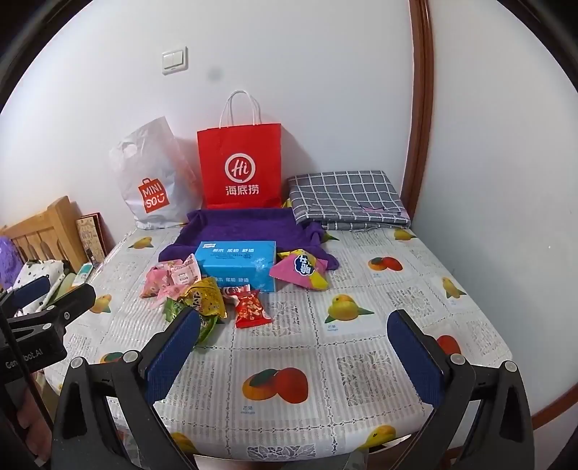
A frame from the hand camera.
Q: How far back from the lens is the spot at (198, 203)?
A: Its depth is about 62.1 centimeters.
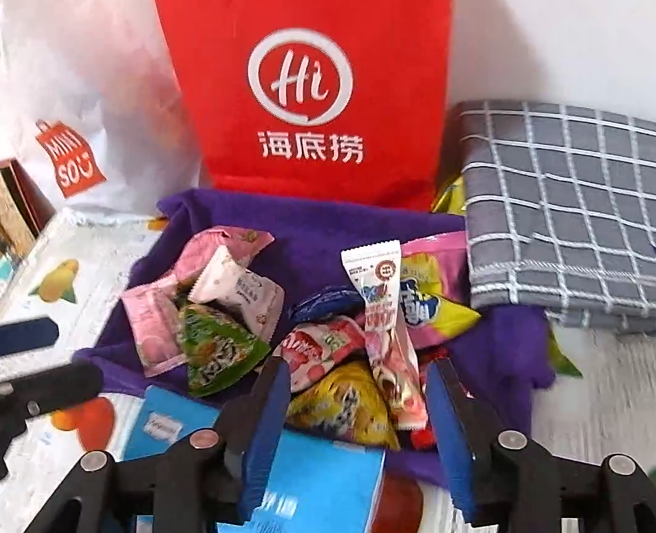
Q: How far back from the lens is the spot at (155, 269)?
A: Its depth is about 32.3 centimeters.
